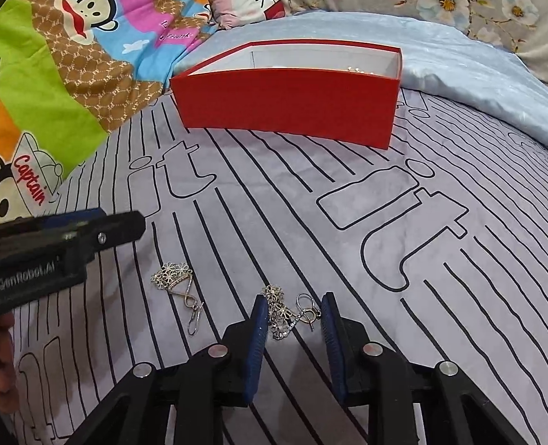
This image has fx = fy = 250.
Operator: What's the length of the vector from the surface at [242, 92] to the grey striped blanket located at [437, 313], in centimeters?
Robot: Estimated: 22.9 cm.
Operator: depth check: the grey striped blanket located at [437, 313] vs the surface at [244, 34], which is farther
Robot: The surface at [244, 34] is further away.
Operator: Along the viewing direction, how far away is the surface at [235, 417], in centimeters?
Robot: Approximately 9.2 cm.
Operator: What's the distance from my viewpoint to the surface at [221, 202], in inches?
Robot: The camera is 7.1 in from the surface at [221, 202].
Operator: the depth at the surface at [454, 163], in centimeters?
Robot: About 17.8 cm from the camera.
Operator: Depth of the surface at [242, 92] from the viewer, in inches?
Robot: That's 8.3 in.
